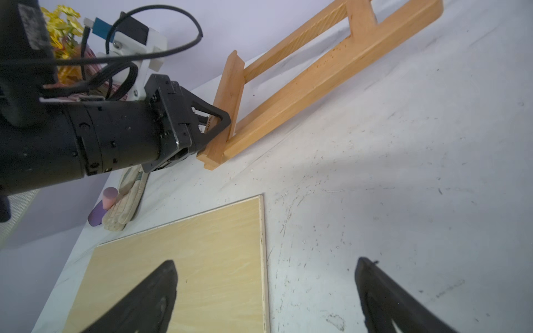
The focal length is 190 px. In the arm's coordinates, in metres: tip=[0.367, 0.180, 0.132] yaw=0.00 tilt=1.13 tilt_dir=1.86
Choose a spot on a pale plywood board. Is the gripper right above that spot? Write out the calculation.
Pale plywood board: pixel (213, 243)
Where the gripper would land: (326, 282)
Error right in the picture ≈ -0.150 m
Error up in the picture ≈ 0.047 m
Picture right, in the arm's axes = (cos(yaw), sin(yaw)) = (cos(0.00), sin(0.00)) = (1.000, 0.000)
Picture up, in the arm's axes = (-sin(yaw), cos(yaw)) = (0.000, 1.000)
Move = error right × picture right + error up × picture up = -0.150 × (1.000, 0.000) + 0.047 × (0.000, 1.000) = (-0.150, 0.047) m
New position = tip + move = (0.367, 0.180) + (-0.150, 0.047) = (0.217, 0.227) m
Distance to move = √((-0.150)² + 0.047²) = 0.157 m
Lined up (within 0.02 m)? 0.157 ≥ 0.02, so no
